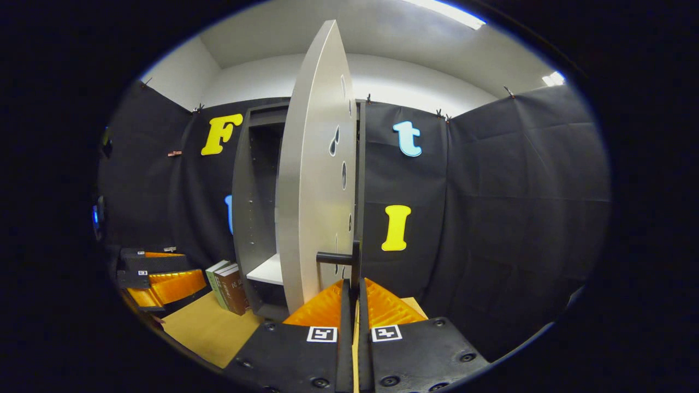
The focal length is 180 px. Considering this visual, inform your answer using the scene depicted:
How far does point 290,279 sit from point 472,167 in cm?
108.3

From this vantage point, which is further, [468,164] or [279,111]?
[468,164]

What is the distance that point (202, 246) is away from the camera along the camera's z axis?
72.9 cm

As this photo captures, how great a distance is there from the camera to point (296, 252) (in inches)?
4.34

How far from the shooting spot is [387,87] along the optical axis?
945 mm

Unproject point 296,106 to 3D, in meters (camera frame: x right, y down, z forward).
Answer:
(-0.040, -0.080, 0.110)

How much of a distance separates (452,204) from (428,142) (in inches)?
18.84

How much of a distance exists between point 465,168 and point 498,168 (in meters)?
0.237

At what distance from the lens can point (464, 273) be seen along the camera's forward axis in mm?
789

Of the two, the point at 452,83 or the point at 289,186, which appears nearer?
the point at 289,186

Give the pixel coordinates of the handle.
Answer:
(355,262)

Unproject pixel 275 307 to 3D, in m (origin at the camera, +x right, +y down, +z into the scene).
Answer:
(-0.311, 0.501, 0.558)

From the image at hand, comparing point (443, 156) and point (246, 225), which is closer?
point (246, 225)

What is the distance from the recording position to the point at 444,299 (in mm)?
869

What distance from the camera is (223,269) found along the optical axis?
597 millimetres

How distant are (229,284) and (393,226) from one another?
90.9cm

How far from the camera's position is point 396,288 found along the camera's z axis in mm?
976

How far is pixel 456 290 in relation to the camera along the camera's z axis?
80.8 centimetres
